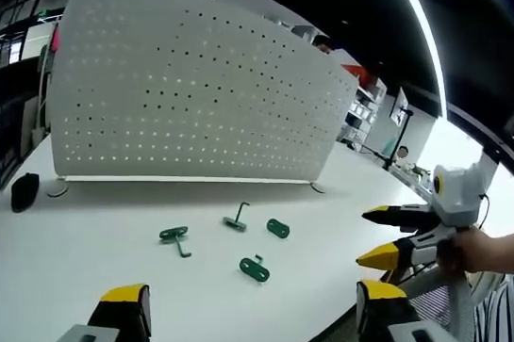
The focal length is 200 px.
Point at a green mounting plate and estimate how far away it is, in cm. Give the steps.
Location: (275, 227)
Endpoints: (267, 222), (288, 234)
Size in pixels = √((288 − 267)² + (234 − 222)²) = 24 px
Actual size ≈ 4.5 cm
Depth = focal length × actual size ÷ size in pixels = 200 × 4.5 ÷ 24 = 37.5 cm
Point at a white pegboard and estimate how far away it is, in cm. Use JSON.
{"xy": [173, 84], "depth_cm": 29.0}
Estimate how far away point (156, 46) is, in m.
0.234
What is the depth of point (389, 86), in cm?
357.6
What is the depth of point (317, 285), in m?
0.282
